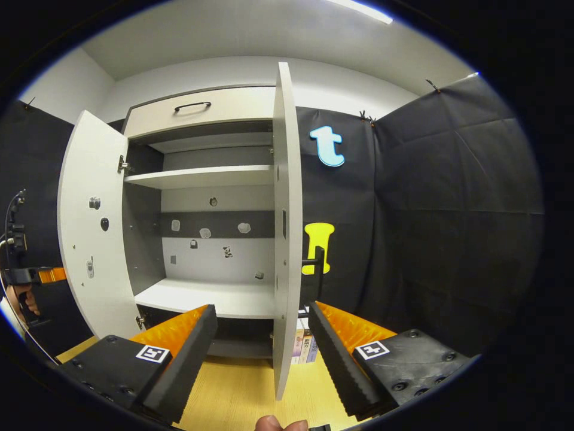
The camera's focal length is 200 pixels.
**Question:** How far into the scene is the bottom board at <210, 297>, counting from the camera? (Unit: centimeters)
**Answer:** about 50.4 centimeters

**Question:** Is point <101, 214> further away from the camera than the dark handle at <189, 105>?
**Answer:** no

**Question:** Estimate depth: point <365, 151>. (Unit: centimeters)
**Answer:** about 98.2 centimeters

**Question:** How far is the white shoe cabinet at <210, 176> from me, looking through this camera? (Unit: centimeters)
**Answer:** about 46.2 centimeters

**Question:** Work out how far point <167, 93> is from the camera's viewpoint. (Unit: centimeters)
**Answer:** about 82.5 centimeters

